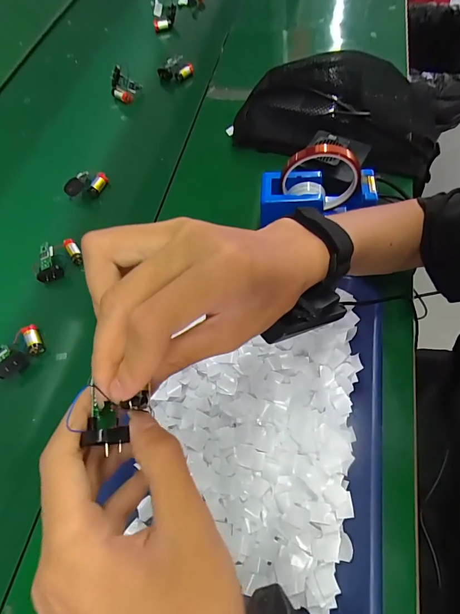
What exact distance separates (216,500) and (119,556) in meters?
0.20

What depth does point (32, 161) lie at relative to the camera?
1.932 ft

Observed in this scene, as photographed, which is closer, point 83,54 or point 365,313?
point 365,313

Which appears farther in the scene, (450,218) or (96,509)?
(450,218)

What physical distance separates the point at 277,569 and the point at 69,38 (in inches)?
36.79

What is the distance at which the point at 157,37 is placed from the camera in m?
0.71

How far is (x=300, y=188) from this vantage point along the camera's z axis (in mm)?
382

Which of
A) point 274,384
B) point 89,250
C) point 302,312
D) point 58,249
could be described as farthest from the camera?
point 58,249

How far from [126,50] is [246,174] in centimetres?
43.9

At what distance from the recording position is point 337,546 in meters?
0.28

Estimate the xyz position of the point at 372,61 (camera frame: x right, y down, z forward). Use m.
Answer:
(0.212, -0.366, 0.506)

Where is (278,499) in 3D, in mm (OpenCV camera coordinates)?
(43, 172, 304)

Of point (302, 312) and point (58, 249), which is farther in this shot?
point (58, 249)

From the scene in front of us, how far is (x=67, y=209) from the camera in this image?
20.12 inches

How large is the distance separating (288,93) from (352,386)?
1.347ft

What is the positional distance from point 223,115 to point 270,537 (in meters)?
0.59

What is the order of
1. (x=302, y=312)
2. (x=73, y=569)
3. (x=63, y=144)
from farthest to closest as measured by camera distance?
(x=63, y=144)
(x=302, y=312)
(x=73, y=569)

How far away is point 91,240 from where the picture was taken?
15.4cm

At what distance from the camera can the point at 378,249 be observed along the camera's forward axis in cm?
29.2

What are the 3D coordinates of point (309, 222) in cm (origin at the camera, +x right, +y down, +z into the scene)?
(5.3, -5.7, 22.8)

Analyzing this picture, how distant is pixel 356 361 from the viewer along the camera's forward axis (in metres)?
0.34

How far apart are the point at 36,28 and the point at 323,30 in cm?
57.3

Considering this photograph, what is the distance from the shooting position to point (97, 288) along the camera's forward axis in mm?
161
